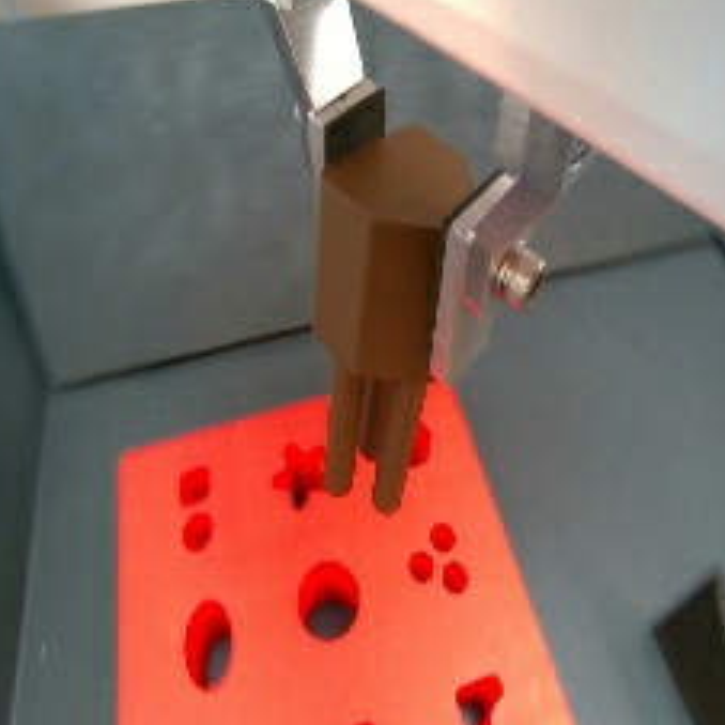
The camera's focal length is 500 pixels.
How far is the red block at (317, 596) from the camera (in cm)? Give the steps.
Real span ≈ 23.2 cm
Opposite edges: (120, 596), (524, 596)
Span in the image = 524 - 120 = 404 px
Depth = focal length × real span / span in the image = 500 × 23.2 / 404 = 28.7 cm
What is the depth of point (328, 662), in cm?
27.2
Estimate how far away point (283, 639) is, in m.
0.277
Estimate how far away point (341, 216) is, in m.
0.124
